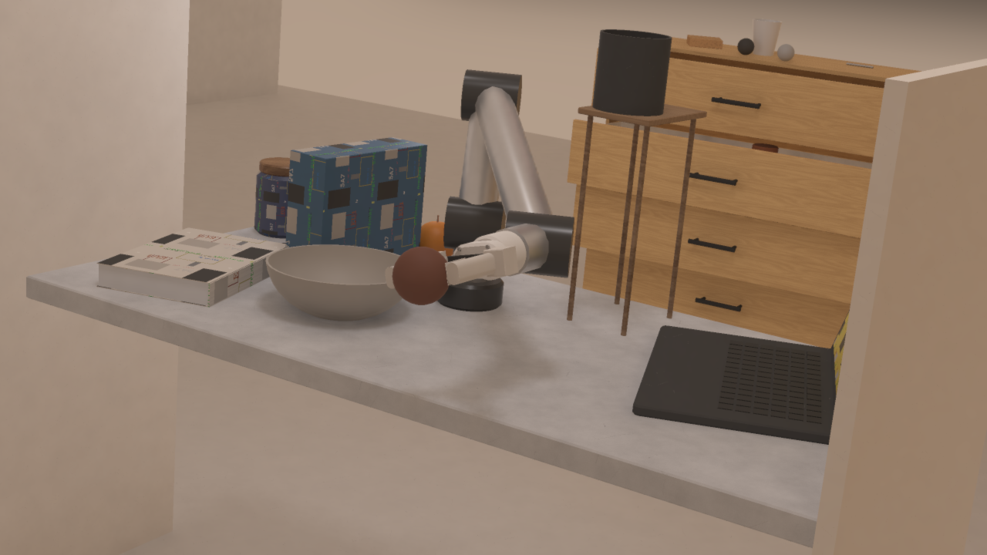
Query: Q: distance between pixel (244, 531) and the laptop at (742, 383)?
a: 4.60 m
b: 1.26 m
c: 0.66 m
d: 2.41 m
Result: b
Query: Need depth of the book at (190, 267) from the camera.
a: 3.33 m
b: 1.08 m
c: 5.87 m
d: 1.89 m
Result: d
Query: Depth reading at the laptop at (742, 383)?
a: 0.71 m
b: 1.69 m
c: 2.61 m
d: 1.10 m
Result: b
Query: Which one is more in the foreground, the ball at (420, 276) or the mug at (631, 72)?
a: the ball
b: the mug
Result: a
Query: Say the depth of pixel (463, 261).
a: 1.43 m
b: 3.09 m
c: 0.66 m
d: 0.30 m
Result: a
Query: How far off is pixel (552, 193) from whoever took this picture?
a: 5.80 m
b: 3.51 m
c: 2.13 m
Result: a
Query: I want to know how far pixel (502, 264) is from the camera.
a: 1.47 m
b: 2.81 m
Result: a
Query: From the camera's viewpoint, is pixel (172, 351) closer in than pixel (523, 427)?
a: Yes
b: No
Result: b
